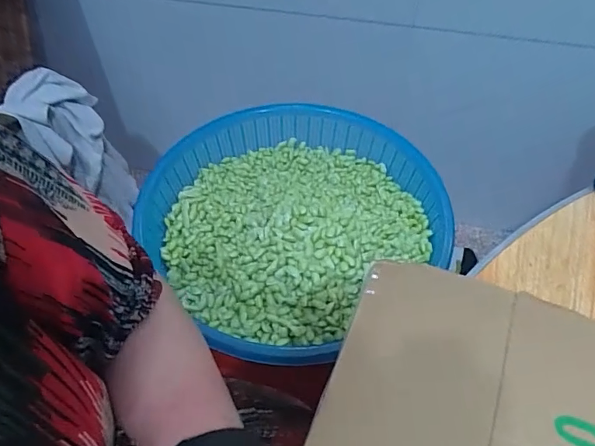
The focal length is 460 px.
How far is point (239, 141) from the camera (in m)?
0.592
